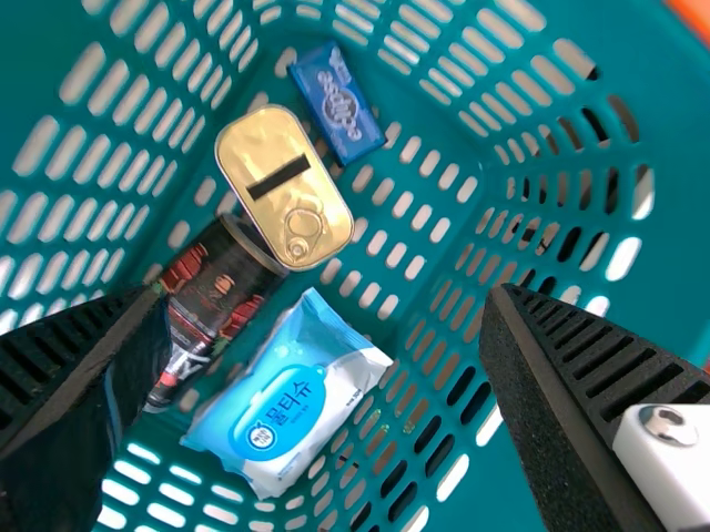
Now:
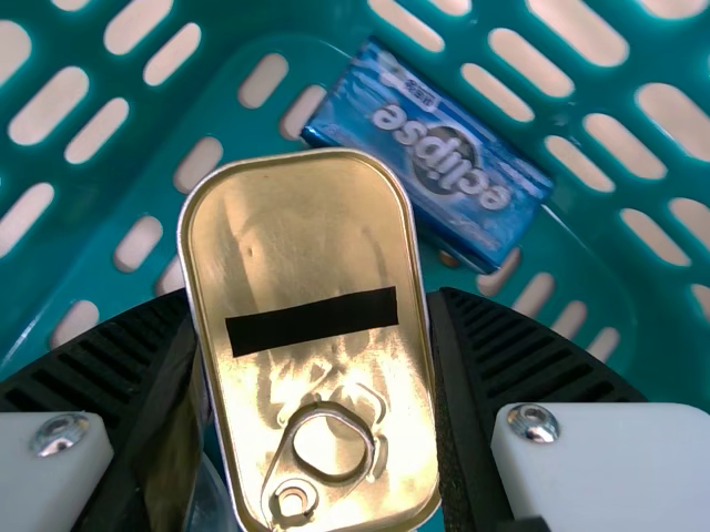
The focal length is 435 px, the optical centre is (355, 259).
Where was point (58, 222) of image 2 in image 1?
[202, 134]
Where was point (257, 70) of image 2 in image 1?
[282, 56]
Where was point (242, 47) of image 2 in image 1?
[274, 46]
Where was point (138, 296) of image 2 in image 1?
hidden
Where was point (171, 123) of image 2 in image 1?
[244, 86]
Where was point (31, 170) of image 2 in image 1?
[201, 109]
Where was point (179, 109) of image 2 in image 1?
[247, 79]
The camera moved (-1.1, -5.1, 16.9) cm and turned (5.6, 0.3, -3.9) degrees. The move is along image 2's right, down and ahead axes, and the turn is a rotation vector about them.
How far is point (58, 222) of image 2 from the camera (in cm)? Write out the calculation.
Same point in image 1: (202, 134)
Lens distortion: small
Without the rotation = (202, 134) rotated by (-5.6, -0.3, 3.9) degrees = (210, 169)
Shift in x = 210 - 58 = 152 px
Pixels from centre = 210 - 355 = -145 px
Depth = (focal length × move right - pixels from centre × move ahead) / shift = (435 × (-1.1) - (-145) × 16.9) / 152 = (-478.5 - (-2450.5)) / 152 = 1972 / 152 = 13.0 cm
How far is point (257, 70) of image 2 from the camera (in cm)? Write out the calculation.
Same point in image 1: (282, 56)
Lens distortion: small
Without the rotation = (282, 56) rotated by (-5.6, -0.3, 3.9) degrees = (295, 101)
Shift in x = 295 - 257 = 38 px
Pixels from centre = 295 - 355 = -60 px
Depth = (focal length × move right - pixels from centre × move ahead) / shift = (435 × (-1.1) - (-60) × 16.9) / 38 = (-478.5 - (-1014)) / 38 = 535.5 / 38 = 14.1 cm
